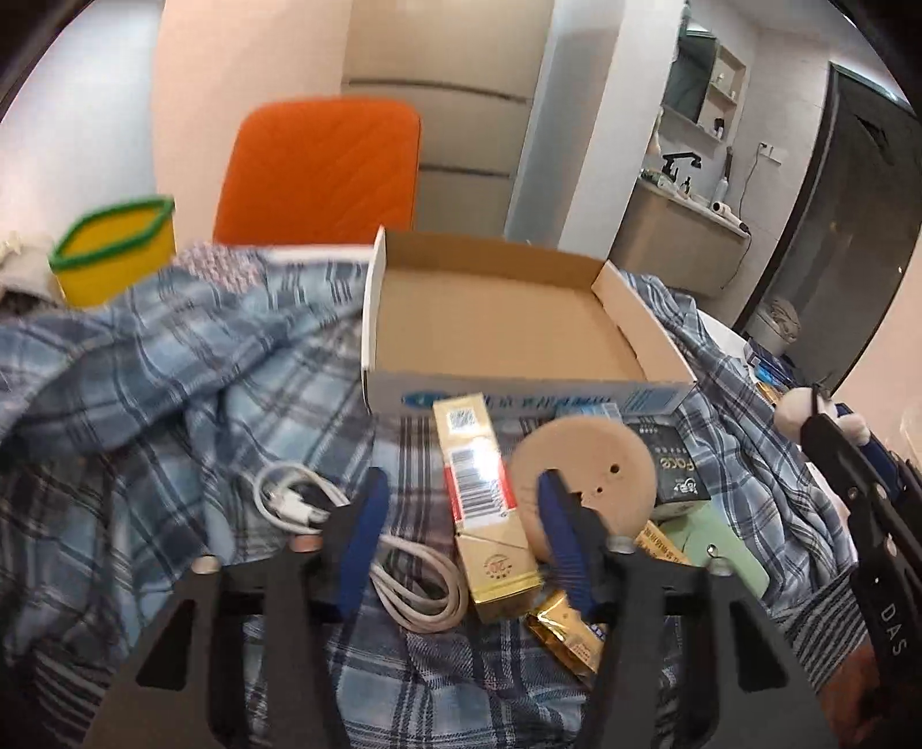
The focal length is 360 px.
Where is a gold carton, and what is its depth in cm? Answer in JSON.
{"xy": [501, 568], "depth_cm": 10.0}
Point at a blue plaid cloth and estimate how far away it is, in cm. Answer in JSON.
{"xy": [193, 407], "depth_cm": 15.6}
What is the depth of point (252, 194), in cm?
46.8
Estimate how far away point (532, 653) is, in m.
0.125
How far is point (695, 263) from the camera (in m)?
1.297
